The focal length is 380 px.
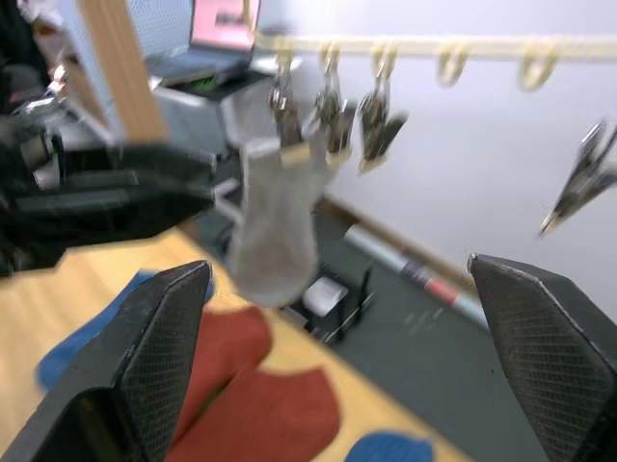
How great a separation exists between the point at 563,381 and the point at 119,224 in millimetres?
157

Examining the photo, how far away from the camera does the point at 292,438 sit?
11.16 inches

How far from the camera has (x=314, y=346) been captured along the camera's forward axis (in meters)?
0.351

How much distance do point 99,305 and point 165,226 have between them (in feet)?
0.934

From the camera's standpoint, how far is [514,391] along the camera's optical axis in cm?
8.4

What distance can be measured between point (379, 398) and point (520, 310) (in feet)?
0.834

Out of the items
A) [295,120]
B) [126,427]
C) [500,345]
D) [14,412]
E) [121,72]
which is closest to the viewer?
[126,427]

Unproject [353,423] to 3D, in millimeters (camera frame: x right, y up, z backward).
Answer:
(36, -153, -293)

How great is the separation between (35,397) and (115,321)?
1.103 ft

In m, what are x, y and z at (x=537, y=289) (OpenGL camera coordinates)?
(0.047, -0.013, -0.076)

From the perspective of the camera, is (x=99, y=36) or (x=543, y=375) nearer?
(x=543, y=375)

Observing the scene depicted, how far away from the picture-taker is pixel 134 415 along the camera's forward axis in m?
0.061

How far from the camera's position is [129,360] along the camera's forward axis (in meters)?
0.061

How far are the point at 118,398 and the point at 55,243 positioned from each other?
126 mm

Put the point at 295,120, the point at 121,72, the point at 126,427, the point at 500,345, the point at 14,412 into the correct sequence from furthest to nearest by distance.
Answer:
the point at 121,72 > the point at 14,412 > the point at 295,120 > the point at 500,345 > the point at 126,427

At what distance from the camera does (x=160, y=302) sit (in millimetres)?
74

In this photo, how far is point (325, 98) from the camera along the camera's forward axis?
21.4 centimetres

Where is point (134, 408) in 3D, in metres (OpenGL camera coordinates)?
(-0.029, -0.030, -0.061)

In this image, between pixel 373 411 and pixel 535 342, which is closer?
pixel 535 342

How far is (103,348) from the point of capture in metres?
0.063

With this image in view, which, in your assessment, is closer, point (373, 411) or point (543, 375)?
point (543, 375)

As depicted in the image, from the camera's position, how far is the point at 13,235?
5.82 inches
